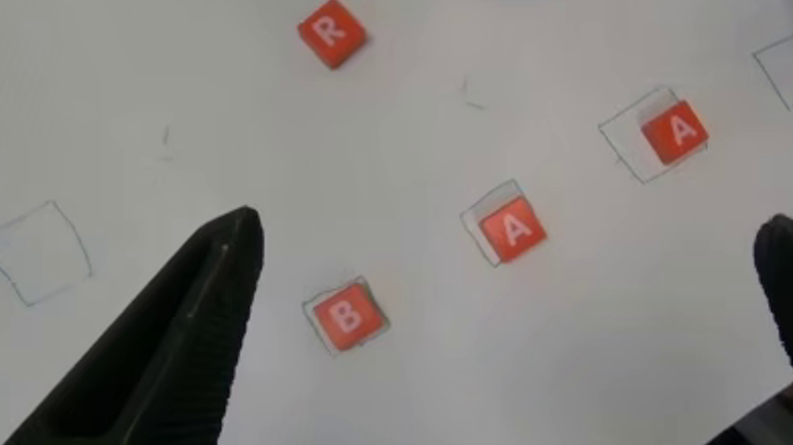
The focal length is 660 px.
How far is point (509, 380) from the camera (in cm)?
40.2
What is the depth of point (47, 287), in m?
0.378
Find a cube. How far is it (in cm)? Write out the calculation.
Pixel: (513, 228)
Edge pixels: (490, 244), (536, 215)
Size in pixels = sqrt((536 - 490)^2 + (244 - 215)^2) = 54 px
Actual size: about 3.3 cm
Distance = focal length * actual size / size in pixels = 660 * 3.3 / 54 = 40.3 cm
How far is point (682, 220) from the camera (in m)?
0.424
